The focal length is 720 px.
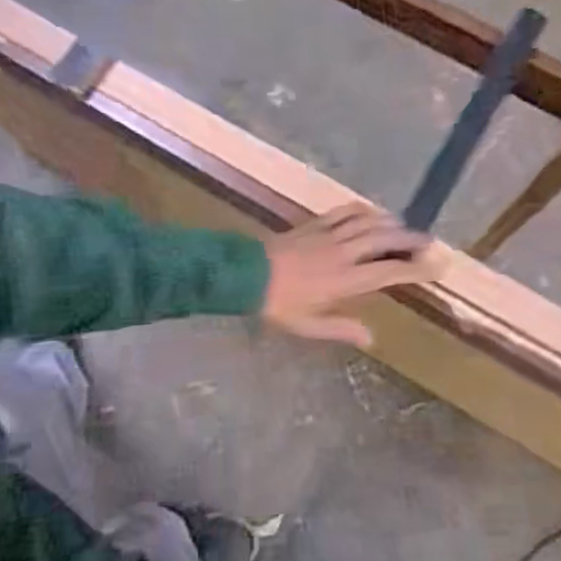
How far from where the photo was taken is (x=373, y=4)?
0.790 m

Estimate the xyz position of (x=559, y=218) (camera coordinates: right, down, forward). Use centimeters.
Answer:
(58.3, -13.3, 150.6)

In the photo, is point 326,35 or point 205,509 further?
point 326,35

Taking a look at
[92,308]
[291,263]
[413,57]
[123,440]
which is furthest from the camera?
[413,57]

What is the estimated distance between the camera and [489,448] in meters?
1.383

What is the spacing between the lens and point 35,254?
0.480 meters

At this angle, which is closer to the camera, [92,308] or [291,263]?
[92,308]

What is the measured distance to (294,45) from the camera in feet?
4.933

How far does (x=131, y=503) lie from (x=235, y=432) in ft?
0.736

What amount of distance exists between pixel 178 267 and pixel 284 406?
0.888m

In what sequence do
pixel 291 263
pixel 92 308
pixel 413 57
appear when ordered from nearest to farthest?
pixel 92 308, pixel 291 263, pixel 413 57

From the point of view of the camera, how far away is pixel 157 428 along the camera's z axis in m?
1.363

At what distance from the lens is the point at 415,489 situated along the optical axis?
54.82 inches

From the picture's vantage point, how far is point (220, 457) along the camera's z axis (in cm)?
137.3

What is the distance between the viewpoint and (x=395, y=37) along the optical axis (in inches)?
57.86

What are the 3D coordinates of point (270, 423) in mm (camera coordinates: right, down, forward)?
(-20, 269, 1395)

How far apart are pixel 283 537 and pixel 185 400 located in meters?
0.304

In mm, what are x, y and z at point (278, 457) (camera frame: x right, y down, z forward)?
(-5, 331, 1392)

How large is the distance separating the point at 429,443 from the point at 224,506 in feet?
1.315

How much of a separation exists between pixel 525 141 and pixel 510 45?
71.5cm

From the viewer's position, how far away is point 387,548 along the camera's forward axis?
137.5 centimetres

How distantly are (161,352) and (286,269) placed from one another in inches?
33.51

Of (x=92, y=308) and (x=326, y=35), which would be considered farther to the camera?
(x=326, y=35)
